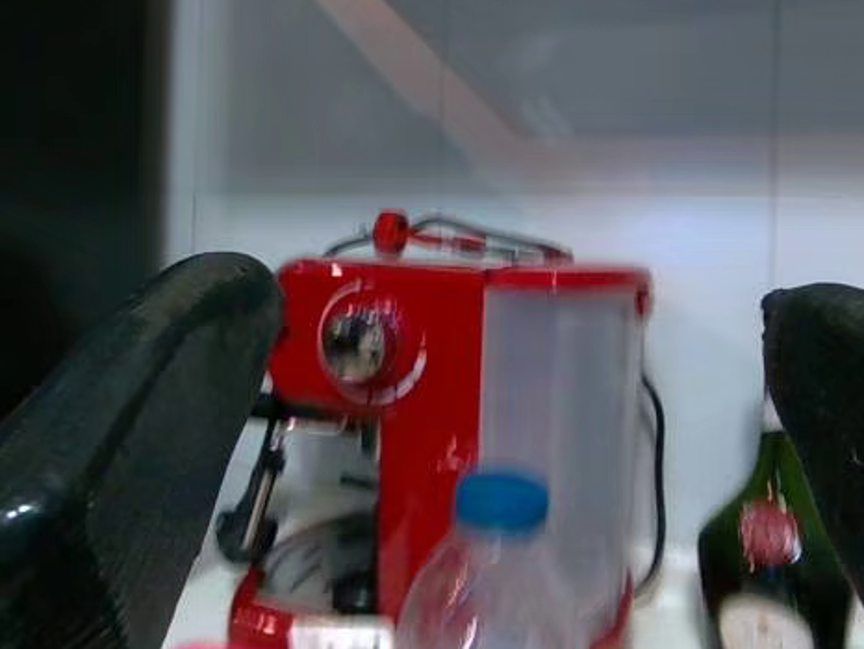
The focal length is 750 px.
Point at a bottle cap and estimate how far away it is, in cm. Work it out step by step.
Pixel: (503, 505)
Opposite edges: (455, 504), (547, 504)
Size in pixels = 547 - 455 = 92 px
Actual size ~ 2.9 cm
Distance from the camera = focal length * actual size / size in pixels = 750 * 2.9 / 92 = 23.6 cm
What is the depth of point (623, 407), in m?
0.454
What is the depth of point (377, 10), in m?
0.716
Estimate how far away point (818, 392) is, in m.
0.086
